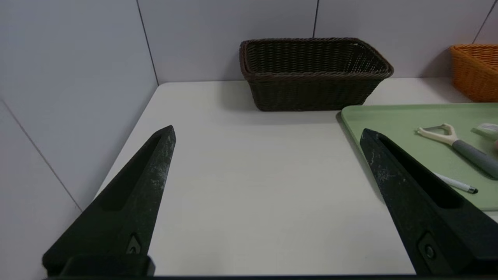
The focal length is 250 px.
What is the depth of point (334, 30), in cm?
59.4
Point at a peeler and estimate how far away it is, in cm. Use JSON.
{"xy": [479, 158], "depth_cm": 39.3}
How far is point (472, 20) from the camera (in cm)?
58.3
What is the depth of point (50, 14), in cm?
30.5
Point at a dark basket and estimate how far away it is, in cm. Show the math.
Location: (306, 74)
Edge pixels: (243, 75), (392, 73)
Apparent size = √((392 - 243)² + (75 - 73)²) = 149 px
True size ≈ 27.4 cm
Distance = focal length × true size / apparent size = 250 × 27.4 / 149 = 46.0 cm
